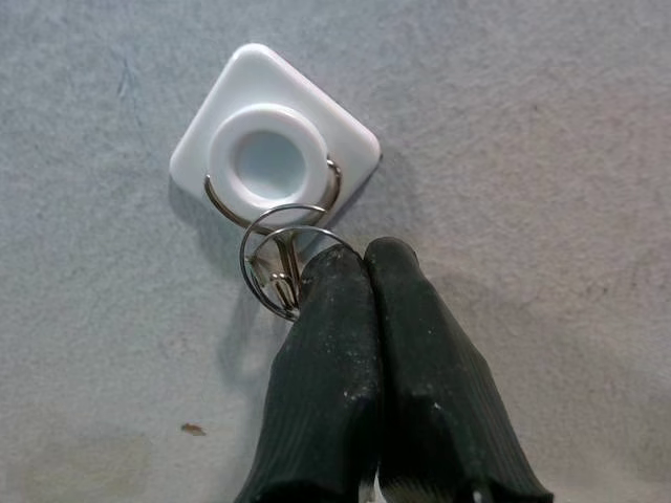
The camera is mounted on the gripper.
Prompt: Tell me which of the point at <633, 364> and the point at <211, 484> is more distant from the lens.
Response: The point at <211, 484>

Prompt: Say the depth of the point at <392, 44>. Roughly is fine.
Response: 4 in

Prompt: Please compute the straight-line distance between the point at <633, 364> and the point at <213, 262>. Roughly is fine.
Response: 5 in

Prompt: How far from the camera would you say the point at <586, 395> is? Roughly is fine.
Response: 5 in

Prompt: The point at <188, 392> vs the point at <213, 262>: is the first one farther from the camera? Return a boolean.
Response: True

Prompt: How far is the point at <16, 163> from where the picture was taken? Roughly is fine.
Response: 4 in

